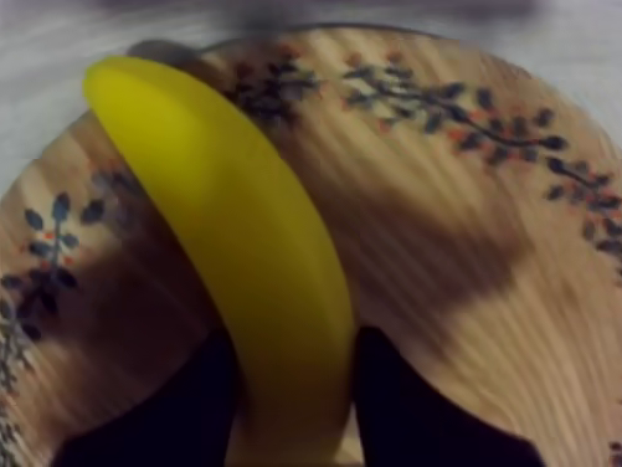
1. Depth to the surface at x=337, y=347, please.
~4.5 inches
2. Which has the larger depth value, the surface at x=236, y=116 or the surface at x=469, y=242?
the surface at x=469, y=242
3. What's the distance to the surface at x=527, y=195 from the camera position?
~5.7 inches
